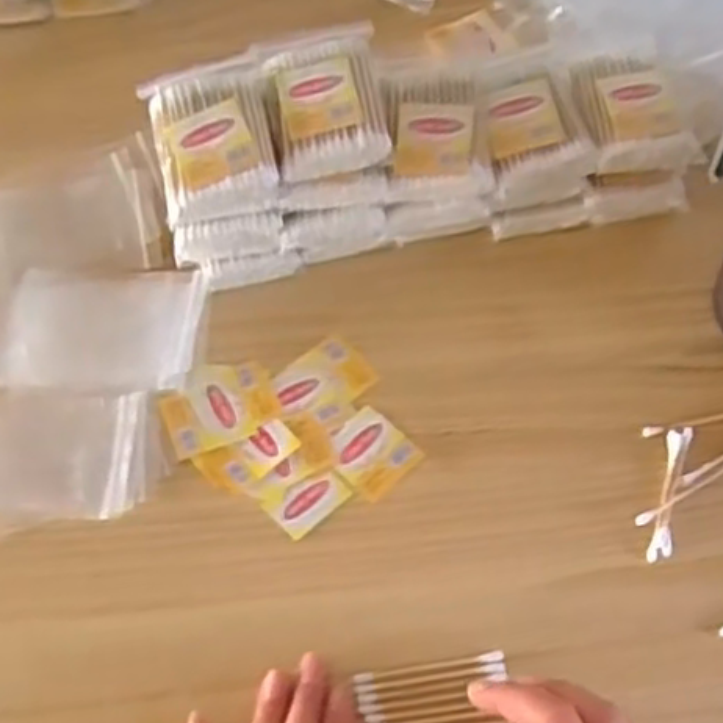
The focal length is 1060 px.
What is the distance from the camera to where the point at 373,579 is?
0.516 metres

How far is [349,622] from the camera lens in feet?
1.662

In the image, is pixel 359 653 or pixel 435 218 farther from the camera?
pixel 435 218

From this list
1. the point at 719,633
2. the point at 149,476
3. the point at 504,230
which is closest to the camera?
the point at 719,633

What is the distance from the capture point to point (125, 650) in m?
0.500

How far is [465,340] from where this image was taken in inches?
22.86

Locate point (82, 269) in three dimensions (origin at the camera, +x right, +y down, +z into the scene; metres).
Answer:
(-0.154, -0.049, 0.601)

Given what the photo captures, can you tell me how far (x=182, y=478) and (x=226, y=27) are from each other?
0.321 m

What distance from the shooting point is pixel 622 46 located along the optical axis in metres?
0.597

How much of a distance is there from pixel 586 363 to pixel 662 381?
41 millimetres

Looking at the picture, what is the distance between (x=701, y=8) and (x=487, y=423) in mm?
260

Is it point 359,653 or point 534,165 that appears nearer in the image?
point 359,653

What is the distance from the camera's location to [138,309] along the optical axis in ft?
1.922

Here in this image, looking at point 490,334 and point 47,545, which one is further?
point 490,334

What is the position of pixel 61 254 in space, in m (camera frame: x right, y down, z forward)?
(-0.166, -0.058, 0.606)

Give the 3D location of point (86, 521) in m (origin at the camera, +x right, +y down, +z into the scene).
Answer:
(-0.136, 0.080, 0.528)

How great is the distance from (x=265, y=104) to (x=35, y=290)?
163 millimetres

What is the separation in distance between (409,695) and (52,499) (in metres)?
0.201

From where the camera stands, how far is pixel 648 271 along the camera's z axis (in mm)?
588

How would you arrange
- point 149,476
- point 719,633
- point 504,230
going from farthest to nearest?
point 504,230 → point 149,476 → point 719,633

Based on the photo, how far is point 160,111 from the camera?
22.15 inches

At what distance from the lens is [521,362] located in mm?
570

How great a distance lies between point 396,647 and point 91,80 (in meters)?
0.423
